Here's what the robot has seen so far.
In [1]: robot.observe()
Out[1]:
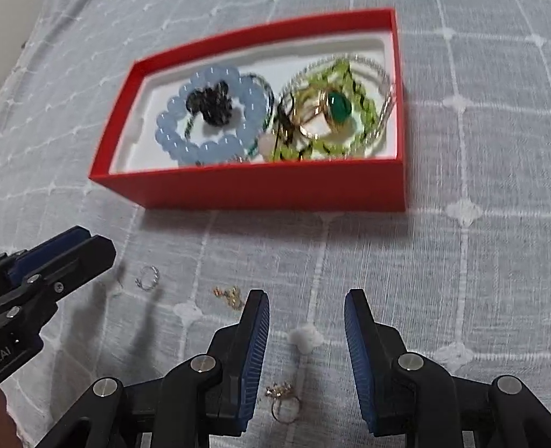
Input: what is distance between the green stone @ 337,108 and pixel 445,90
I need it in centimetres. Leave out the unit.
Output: 8.8
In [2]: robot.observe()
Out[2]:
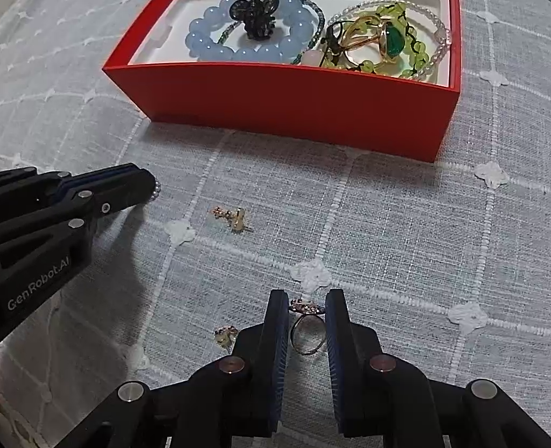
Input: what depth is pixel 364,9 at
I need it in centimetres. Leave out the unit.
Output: 14.2
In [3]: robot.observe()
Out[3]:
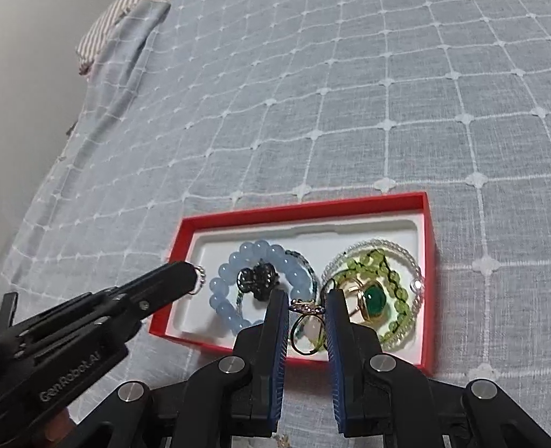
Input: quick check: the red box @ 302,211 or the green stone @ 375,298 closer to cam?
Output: green stone
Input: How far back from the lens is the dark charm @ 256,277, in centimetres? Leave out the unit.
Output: 19.9
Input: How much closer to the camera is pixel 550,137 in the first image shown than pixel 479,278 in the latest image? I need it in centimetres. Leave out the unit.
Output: 4.0
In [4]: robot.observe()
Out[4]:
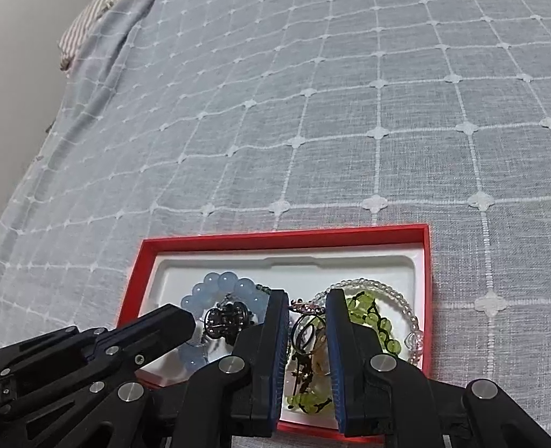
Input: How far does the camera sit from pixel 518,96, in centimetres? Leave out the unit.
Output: 21.1
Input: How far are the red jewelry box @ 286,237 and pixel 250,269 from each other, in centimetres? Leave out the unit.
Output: 3.3
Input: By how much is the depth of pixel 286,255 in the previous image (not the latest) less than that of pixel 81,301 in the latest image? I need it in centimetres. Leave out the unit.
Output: 10.3
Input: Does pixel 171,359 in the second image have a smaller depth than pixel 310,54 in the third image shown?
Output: yes
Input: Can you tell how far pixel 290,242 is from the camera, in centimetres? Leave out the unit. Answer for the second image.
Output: 15.5
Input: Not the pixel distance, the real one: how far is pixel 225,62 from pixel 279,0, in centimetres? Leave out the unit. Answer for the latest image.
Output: 19.6
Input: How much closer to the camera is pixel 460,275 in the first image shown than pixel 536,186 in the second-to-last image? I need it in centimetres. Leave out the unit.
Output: 4.6
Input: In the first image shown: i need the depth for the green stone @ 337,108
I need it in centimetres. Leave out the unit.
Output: 14.1
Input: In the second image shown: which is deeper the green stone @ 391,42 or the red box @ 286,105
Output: red box
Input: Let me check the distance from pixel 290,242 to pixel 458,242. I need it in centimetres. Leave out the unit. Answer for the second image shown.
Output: 7.8
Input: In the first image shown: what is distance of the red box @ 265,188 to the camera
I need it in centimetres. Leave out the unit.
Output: 16.2
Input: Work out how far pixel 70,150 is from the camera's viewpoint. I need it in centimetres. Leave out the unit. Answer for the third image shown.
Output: 72.2
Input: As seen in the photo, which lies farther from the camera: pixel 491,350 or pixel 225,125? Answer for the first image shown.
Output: pixel 225,125
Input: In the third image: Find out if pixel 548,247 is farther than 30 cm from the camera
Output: no
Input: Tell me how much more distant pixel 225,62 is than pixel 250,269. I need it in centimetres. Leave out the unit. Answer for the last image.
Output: 29.3
